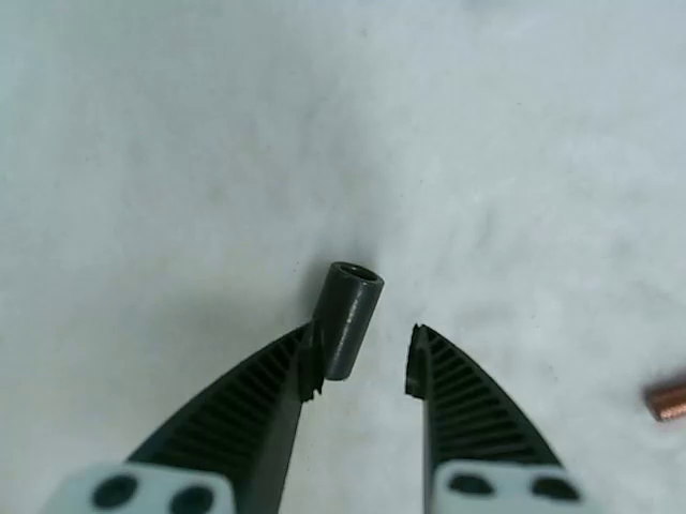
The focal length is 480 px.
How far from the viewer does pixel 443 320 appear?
15.6cm

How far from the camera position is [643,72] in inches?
5.27

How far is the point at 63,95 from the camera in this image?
0.507 ft

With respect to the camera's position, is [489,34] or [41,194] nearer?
[489,34]

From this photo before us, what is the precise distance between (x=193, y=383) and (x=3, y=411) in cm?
7.8

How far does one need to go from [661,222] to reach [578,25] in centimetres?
6.1

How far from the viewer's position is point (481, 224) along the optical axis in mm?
148

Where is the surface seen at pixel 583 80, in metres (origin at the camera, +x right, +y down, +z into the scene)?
(0.065, -0.050, 0.136)

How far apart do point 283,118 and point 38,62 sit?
0.266 ft

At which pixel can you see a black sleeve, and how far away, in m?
(352,318), 0.145 m

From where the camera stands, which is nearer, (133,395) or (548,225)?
(548,225)

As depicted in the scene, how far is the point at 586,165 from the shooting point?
14.1cm

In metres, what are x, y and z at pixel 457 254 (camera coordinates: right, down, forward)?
(0.032, -0.001, 0.151)

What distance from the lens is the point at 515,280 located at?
0.150m

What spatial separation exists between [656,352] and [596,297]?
0.086ft

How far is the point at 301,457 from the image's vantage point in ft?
0.566

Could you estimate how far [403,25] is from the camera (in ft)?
0.455
